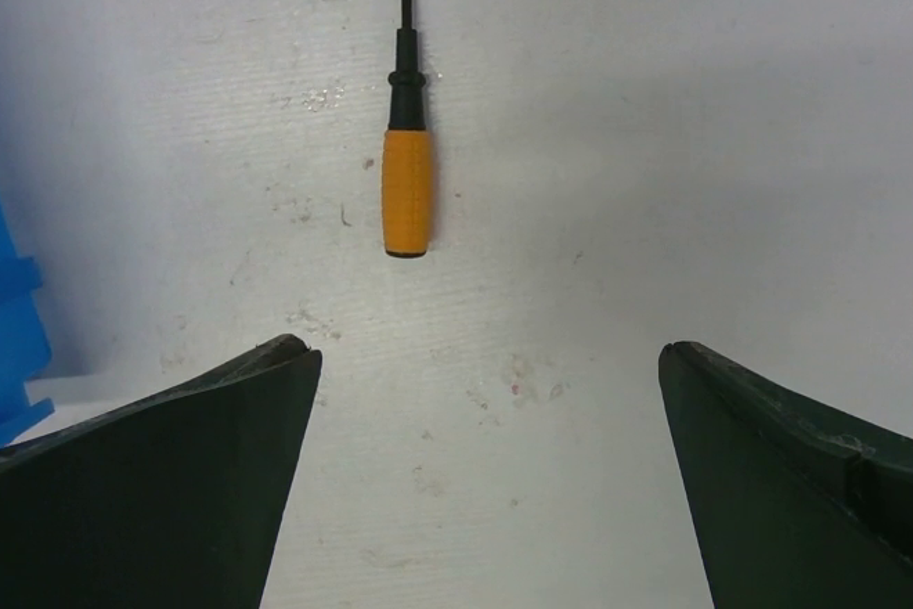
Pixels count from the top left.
The distance from the camera to the screwdriver is 257 mm.
The side offset from the fingertips to the screwdriver works out to 36 mm left.
